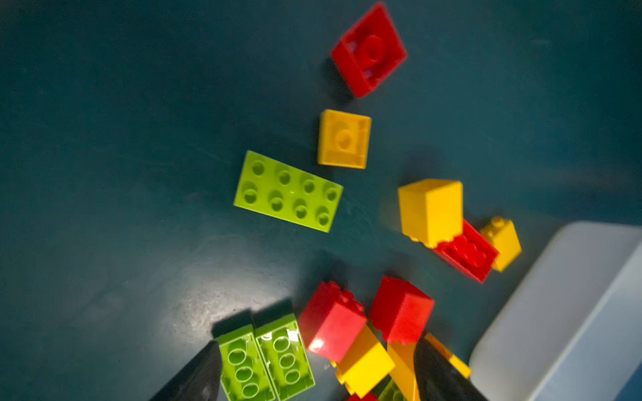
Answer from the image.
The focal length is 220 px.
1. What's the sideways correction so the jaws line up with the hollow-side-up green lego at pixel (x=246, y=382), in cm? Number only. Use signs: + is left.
+5.2
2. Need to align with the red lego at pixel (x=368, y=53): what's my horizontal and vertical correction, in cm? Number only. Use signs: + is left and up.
(-3.3, +11.0)
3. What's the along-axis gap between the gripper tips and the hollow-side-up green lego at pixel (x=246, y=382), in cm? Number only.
4.0
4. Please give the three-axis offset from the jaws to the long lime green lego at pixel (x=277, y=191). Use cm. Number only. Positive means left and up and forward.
(+2.2, +4.1, +6.7)
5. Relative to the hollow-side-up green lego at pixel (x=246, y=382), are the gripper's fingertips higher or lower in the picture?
higher
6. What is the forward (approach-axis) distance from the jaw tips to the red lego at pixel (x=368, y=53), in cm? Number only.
10.2
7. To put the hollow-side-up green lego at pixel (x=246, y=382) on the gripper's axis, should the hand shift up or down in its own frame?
down
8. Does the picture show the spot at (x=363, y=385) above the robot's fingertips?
no
